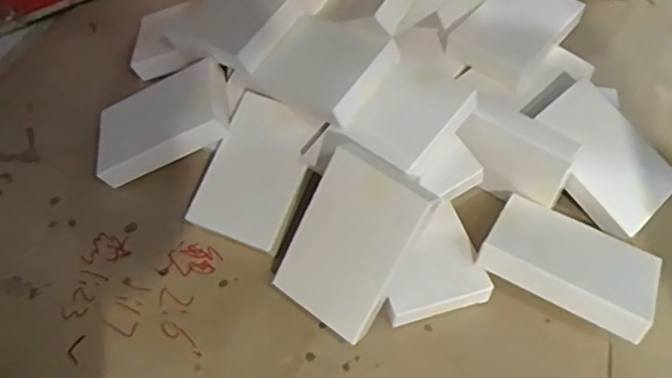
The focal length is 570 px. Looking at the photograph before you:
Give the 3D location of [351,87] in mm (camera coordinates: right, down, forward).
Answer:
(11, -70, 396)

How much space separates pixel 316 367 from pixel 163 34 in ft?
1.084

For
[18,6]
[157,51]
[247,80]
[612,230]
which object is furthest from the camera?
[18,6]

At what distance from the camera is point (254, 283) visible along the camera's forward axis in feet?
1.357

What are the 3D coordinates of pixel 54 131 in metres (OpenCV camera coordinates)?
(-0.252, -0.051, 0.514)

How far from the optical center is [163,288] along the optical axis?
0.412 metres

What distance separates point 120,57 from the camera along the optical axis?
21.80 inches

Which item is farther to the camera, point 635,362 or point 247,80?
point 247,80

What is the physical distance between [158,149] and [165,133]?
1.4 cm

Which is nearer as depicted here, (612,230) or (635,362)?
(635,362)

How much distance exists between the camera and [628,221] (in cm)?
42.0

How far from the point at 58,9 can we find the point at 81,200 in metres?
0.282

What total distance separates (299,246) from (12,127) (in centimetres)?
31.2

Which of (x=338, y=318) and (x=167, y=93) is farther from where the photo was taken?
(x=167, y=93)

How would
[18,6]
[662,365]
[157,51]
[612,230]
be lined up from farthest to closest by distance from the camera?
[18,6] > [157,51] > [612,230] > [662,365]

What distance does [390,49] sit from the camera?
409 millimetres

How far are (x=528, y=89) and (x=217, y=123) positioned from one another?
0.819 ft

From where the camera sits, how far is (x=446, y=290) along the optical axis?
388 mm

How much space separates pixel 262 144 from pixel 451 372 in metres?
0.210

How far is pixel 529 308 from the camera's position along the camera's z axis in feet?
1.320

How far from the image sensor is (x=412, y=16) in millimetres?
419

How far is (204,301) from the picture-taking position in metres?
0.408

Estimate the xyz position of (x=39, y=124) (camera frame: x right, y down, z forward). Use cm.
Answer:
(-27.0, -5.9, 52.2)
